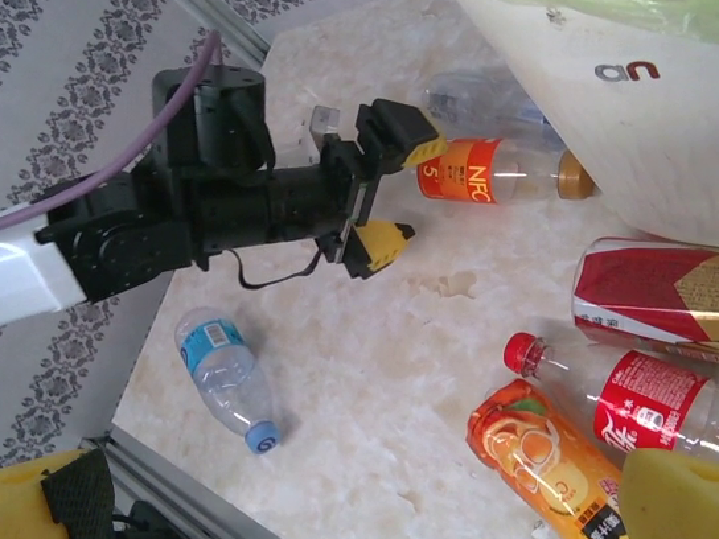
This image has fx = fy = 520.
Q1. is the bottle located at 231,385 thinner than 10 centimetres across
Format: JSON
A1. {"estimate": true}

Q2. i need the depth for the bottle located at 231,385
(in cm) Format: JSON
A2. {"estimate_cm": 55.5}

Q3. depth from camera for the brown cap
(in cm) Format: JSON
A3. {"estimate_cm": 41.2}

